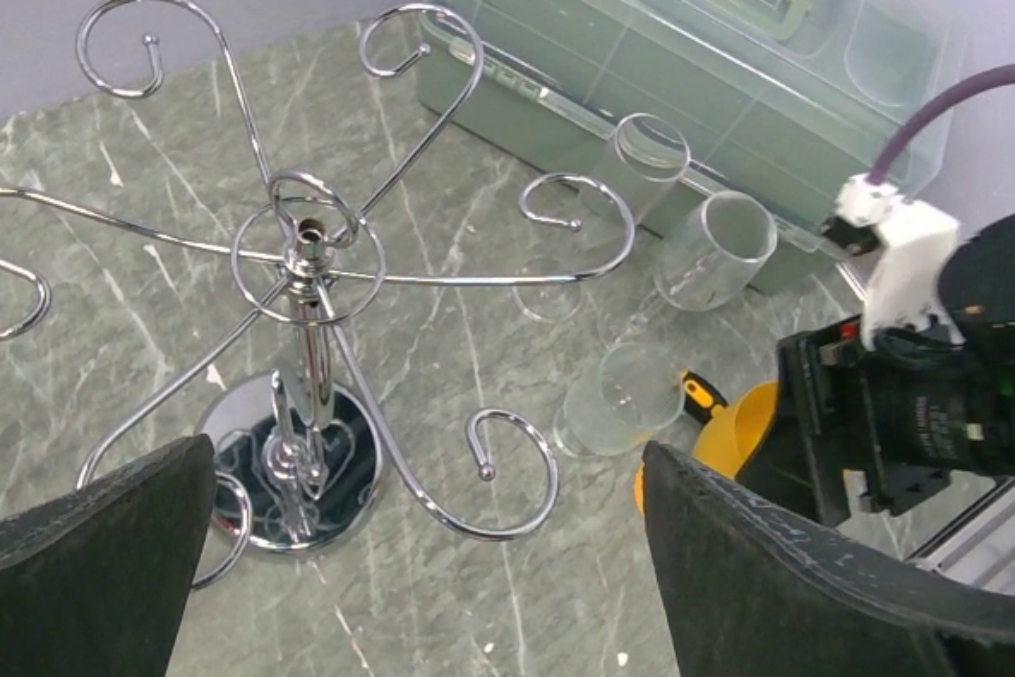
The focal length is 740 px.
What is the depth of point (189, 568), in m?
0.139
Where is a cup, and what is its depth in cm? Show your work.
Position in the image: (717, 251)
Edge pixels: (668, 300), (762, 205)
Span in pixels = sqrt((762 - 668)^2 + (300 - 205)^2) = 134 px
Actual span ≈ 9.6 cm
Depth = focal length * actual span / span in pixels = 740 * 9.6 / 134 = 53.0 cm
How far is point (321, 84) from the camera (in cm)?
70.2
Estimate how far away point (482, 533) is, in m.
0.570
